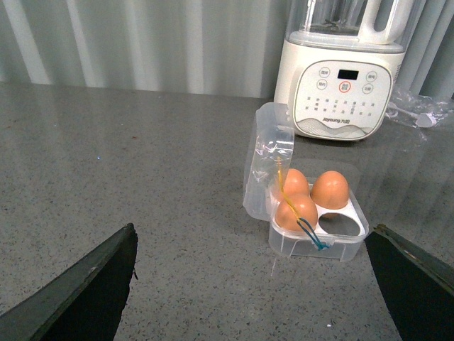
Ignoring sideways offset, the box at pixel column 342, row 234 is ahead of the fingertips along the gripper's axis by 0.15 m.
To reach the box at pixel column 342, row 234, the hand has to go right.
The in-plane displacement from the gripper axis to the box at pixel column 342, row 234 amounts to 0.11 m right and 0.13 m down.
